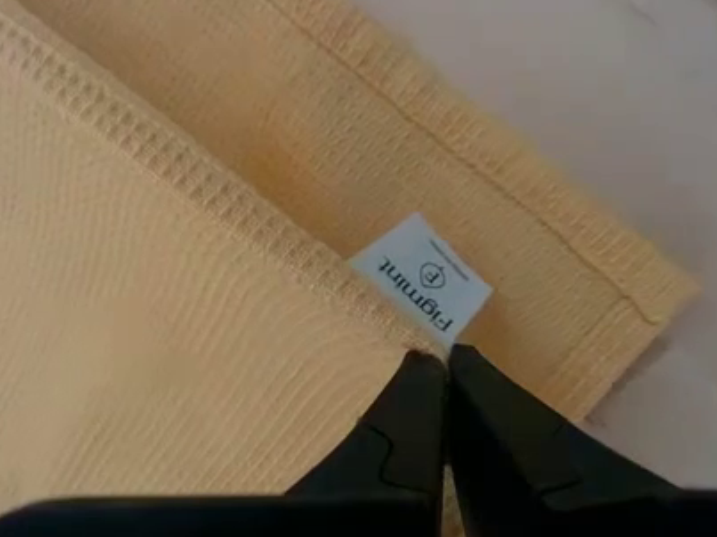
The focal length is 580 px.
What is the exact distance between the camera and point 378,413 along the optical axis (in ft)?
0.250

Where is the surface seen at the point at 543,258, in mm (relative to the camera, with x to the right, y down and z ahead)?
(47, -2, 143)

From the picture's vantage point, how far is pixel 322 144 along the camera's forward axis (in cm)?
16.0

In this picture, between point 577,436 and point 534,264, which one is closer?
point 577,436

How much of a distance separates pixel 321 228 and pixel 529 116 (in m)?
0.063

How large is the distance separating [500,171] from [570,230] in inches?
0.91

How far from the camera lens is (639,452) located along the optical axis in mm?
138

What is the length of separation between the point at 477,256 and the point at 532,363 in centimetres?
3.0

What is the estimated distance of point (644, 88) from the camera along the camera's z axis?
0.140 metres

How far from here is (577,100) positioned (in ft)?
0.476

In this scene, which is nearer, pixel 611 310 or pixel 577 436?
pixel 577 436

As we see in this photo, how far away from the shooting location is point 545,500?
5.5 cm

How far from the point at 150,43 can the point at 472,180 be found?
105 mm

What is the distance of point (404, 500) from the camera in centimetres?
3.4

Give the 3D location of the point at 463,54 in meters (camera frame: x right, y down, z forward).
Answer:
(0.028, -0.058, 0.155)

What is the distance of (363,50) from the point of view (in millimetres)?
158
